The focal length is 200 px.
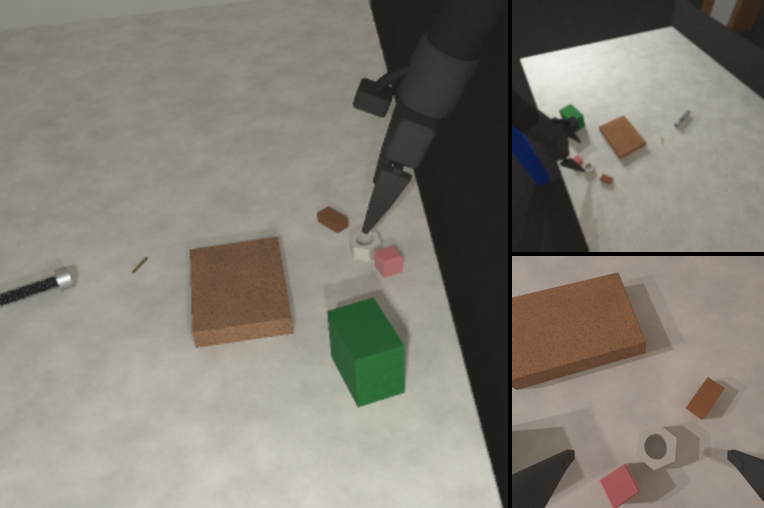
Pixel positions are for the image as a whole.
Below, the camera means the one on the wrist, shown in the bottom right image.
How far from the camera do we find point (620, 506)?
0.199m

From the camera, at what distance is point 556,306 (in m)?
0.260

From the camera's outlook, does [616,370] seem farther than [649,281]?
No

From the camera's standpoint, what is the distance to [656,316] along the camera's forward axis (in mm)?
286

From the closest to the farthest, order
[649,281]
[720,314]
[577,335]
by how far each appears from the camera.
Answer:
[577,335], [720,314], [649,281]

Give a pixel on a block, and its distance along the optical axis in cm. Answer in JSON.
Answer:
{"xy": [619, 486], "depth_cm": 18.1}

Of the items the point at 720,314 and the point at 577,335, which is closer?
the point at 577,335

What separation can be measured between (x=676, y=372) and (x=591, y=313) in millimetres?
132

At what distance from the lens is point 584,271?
1.053 feet

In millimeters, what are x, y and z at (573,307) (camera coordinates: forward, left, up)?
(259, 84, 96)

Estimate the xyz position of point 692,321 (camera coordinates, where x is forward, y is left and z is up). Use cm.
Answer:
(28.2, -7.6, 8.5)

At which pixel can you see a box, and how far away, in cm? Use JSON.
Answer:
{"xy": [567, 330], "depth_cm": 24.5}

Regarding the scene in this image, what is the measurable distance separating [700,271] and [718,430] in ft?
0.815

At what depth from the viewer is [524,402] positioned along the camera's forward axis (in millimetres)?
240

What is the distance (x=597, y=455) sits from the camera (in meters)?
0.217

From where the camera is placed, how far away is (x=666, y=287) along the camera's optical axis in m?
0.307

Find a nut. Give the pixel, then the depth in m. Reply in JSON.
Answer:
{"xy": [668, 442], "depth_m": 0.202}

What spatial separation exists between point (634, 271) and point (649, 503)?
1.056 ft

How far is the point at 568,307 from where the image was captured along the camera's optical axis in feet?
0.850

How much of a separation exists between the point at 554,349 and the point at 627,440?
13.5cm
